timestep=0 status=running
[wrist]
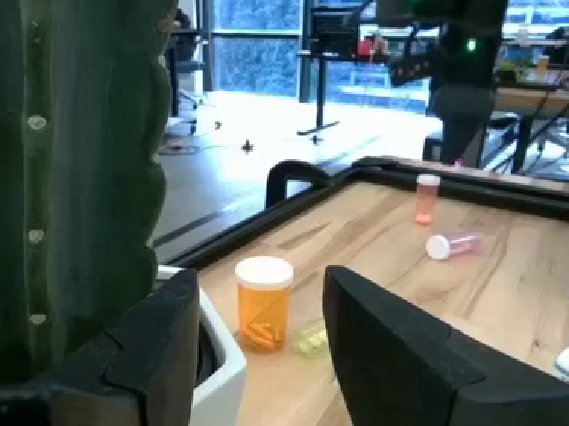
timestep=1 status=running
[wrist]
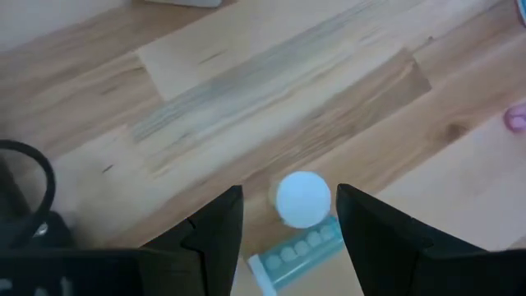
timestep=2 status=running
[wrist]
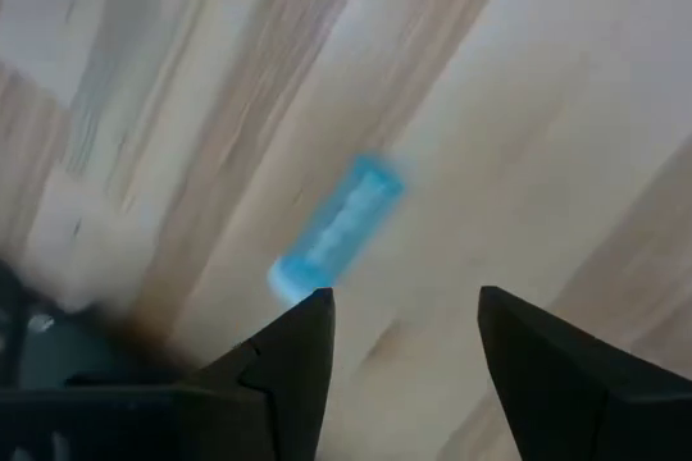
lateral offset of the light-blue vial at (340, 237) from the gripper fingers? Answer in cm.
From here, 2.2cm left.

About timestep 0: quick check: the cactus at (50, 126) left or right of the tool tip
Pretty sure it's left.

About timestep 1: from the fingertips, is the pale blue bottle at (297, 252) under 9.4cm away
yes

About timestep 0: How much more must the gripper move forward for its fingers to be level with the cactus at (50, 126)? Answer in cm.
That'd be 2.5cm.

